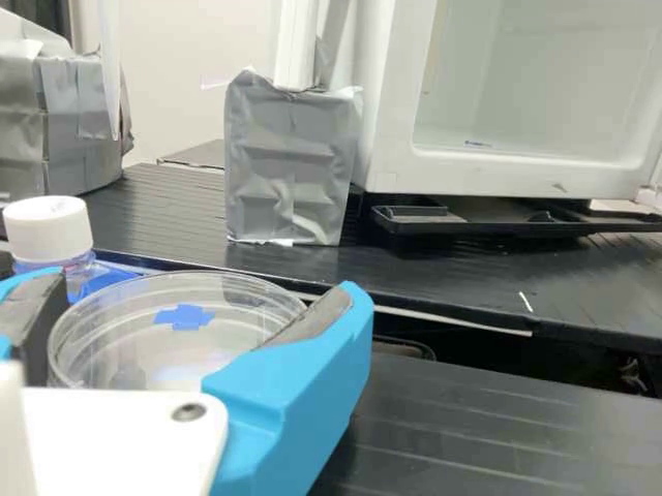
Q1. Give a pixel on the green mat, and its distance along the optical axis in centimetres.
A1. Not in the image

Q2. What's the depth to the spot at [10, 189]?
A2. Roughly 36.3 centimetres

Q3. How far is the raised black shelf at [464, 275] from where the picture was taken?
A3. Roughly 32.2 centimetres

